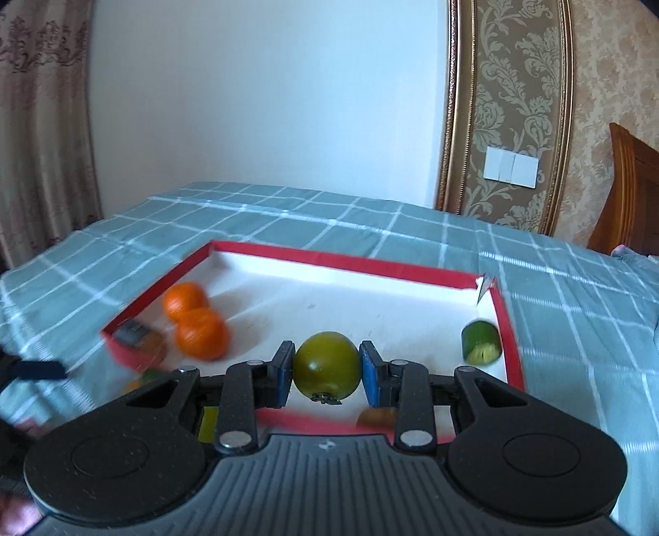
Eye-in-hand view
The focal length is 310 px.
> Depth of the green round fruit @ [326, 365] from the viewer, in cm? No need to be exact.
12 cm.
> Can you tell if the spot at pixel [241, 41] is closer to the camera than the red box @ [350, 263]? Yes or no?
No.
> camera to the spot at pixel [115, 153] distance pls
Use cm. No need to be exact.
88 cm.
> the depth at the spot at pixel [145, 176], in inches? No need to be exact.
36 in.
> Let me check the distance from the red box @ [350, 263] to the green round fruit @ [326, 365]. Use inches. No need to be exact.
8 in.
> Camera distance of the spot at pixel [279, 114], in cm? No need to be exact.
79 cm.
